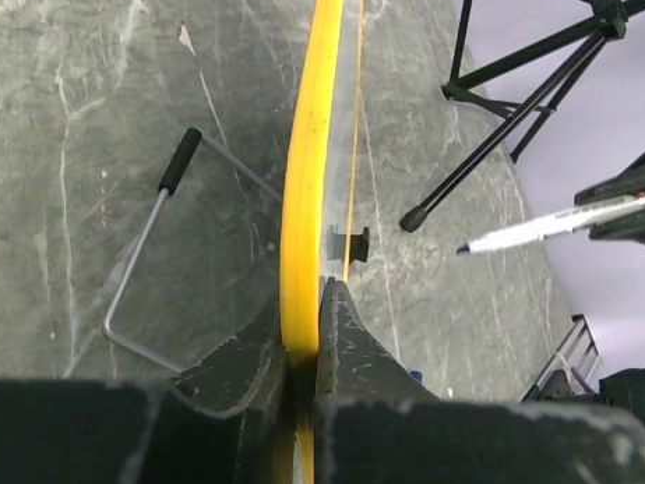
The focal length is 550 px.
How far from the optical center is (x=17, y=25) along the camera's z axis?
296 millimetres

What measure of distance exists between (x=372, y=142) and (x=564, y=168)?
457 mm

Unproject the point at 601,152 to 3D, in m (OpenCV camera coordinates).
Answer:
(0.427, -0.137, 0.820)

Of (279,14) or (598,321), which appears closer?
(279,14)

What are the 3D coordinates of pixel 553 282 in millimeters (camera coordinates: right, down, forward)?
(357, 62, 835)

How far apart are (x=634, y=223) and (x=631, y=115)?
0.681 m

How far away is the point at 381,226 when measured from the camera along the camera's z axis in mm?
514

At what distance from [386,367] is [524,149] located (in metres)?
0.870

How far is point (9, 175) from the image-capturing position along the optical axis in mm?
271

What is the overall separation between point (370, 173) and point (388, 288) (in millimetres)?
113

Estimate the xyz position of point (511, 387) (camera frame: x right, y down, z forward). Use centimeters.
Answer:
(21.6, 16.5, 62.1)

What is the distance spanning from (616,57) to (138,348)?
79.0 centimetres

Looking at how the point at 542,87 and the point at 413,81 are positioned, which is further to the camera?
the point at 413,81

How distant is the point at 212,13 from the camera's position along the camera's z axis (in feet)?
1.374

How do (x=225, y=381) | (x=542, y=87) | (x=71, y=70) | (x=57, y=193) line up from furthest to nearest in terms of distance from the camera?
(x=542, y=87), (x=71, y=70), (x=57, y=193), (x=225, y=381)

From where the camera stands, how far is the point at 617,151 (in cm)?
80.6

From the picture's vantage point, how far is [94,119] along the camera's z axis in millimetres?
315

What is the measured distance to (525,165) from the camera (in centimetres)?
88.4

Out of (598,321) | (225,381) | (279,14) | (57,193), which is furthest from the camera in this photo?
(598,321)

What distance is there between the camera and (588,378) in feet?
2.695

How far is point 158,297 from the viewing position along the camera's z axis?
12.38 inches

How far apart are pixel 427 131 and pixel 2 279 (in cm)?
50.3

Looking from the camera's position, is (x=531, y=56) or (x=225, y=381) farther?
(x=531, y=56)
